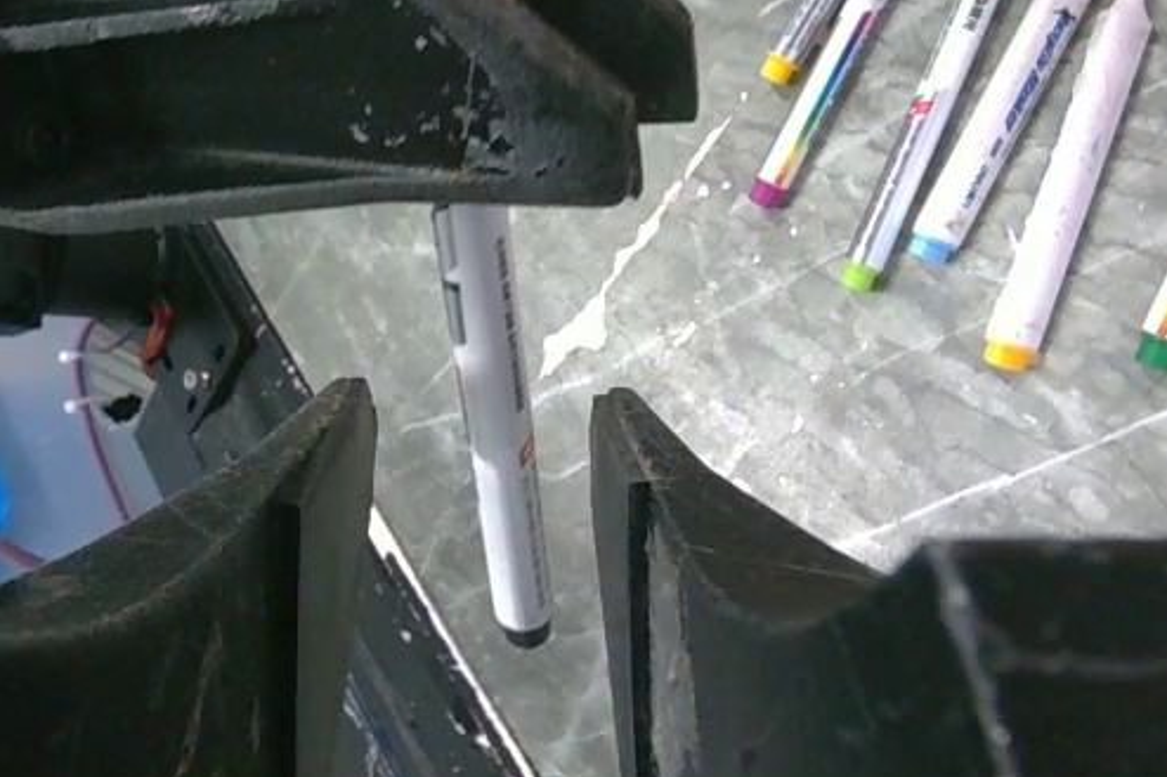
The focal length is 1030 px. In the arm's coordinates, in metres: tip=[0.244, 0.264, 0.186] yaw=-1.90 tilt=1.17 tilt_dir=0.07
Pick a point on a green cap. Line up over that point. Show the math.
Green cap: at (1163, 353)
Going straight down, the gripper lands at: (941, 414)
Gap right in the image ≈ 0.056 m
Gap up in the image ≈ 0.014 m
Image right, in the arm's axes = (cos(yaw), sin(yaw)) = (cos(-1.90), sin(-1.90)) = (-0.323, -0.946)
Image up, in the arm's axes = (-sin(yaw), cos(yaw)) = (0.946, -0.323)
Move = gap right × image right + gap up × image up = 0.056 × (-0.323, -0.946) + 0.014 × (0.946, -0.323) = (-0.005, -0.057) m
New position = tip + move = (0.244, 0.264) + (-0.005, -0.057) = (0.239, 0.207) m
Distance to move = √((-0.005)² + (-0.057)²) = 0.057 m
Lined up before moving (within 0.02 m)? 0.057 ≥ 0.02, so no
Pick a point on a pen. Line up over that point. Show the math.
Pen: at (927, 116)
Going straight down, the gripper lands at: (941, 414)
Gap right in the image ≈ 0.005 m
Gap up in the image ≈ 0.080 m
Image right, in the arm's axes = (cos(yaw), sin(yaw)) = (cos(-1.90), sin(-1.90)) = (-0.323, -0.946)
Image up, in the arm's axes = (-sin(yaw), cos(yaw)) = (0.946, -0.323)
Move = gap right × image right + gap up × image up = 0.005 × (-0.323, -0.946) + 0.080 × (0.946, -0.323) = (0.074, -0.031) m
New position = tip + move = (0.244, 0.264) + (0.074, -0.031) = (0.318, 0.233) m
Distance to move = √(0.074² + (-0.031)²) = 0.080 m
Lined up before moving (within 0.02 m)? 0.080 ≥ 0.02, so no
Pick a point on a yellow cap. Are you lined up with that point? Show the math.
Yellow cap: at (1009, 357)
Going straight down, the gripper lands at: (941, 414)
Gap right in the image ≈ 0.022 m
Gap up in the image ≈ 0.014 m
Image right, in the arm's axes = (cos(yaw), sin(yaw)) = (cos(-1.90), sin(-1.90)) = (-0.323, -0.946)
Image up, in the arm's axes = (-sin(yaw), cos(yaw)) = (0.946, -0.323)
Move = gap right × image right + gap up × image up = 0.022 × (-0.323, -0.946) + 0.014 × (0.946, -0.323) = (0.006, -0.025) m
New position = tip + move = (0.244, 0.264) + (0.006, -0.025) = (0.250, 0.239) m
Distance to move = √(0.006² + (-0.025)²) = 0.026 m
Lined up (within 0.02 m)? 0.026 ≥ 0.02, so no
